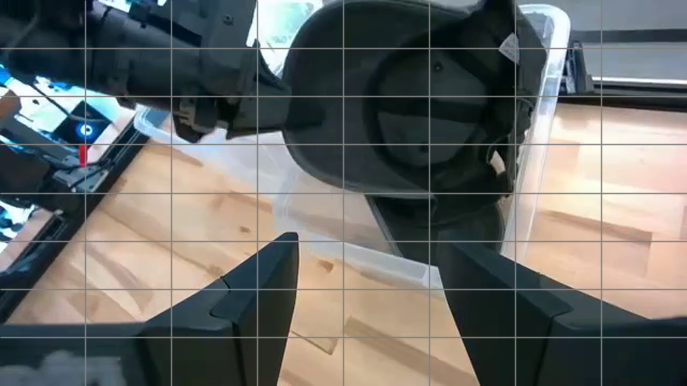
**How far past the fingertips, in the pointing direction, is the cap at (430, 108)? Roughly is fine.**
Looks like 22 cm.

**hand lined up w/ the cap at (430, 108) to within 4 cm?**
No

